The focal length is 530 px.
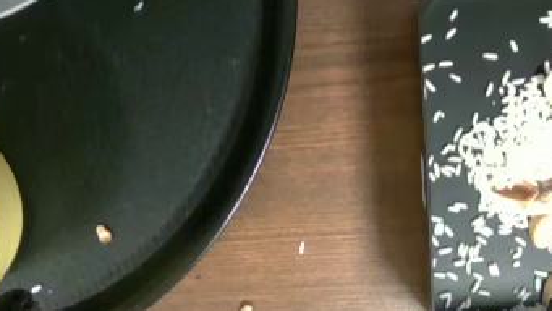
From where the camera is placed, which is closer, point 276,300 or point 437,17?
point 437,17

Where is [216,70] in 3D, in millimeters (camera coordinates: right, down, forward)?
(-28, -41, 249)

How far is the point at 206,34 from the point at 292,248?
0.370 ft

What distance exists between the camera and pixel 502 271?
0.259 metres

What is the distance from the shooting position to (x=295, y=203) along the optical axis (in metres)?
0.262

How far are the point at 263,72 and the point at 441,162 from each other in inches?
3.78

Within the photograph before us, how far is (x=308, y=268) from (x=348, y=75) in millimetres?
98

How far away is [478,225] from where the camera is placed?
0.841 ft

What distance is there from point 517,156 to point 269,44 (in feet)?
0.426

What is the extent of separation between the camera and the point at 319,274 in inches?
10.52

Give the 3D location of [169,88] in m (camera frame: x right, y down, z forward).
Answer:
(-0.051, -0.032, 0.252)

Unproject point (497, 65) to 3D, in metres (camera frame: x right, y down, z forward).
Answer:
(0.105, -0.043, 0.244)

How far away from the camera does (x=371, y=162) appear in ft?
0.842

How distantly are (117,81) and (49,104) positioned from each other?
0.118ft

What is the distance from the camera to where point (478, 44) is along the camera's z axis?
24.3 cm

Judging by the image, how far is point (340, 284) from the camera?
0.267 meters

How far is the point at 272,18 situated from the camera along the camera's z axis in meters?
0.239

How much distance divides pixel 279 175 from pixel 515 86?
0.121m

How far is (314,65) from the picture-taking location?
0.823 ft
